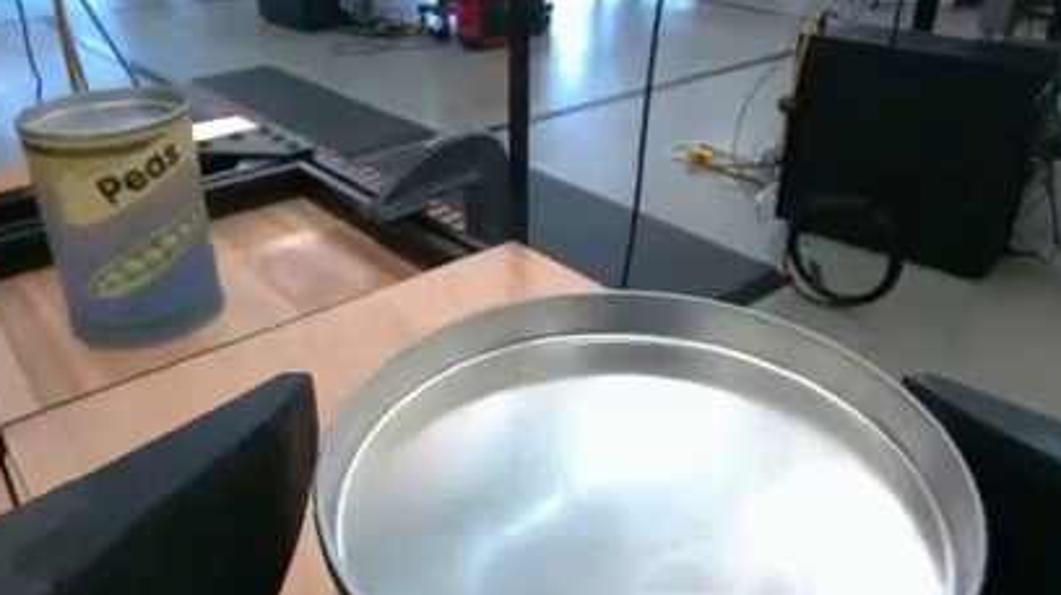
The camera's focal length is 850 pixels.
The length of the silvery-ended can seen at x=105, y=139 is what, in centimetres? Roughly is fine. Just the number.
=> 11
